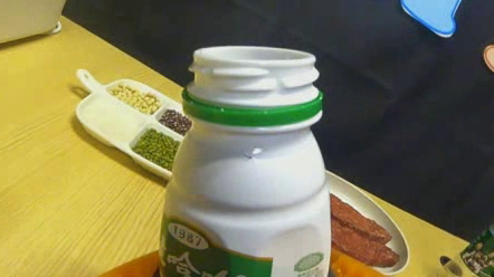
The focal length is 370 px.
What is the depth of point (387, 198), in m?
0.82
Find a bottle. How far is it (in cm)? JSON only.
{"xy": [247, 192], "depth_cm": 9.2}
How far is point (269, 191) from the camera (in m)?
0.09
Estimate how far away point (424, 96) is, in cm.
73.8
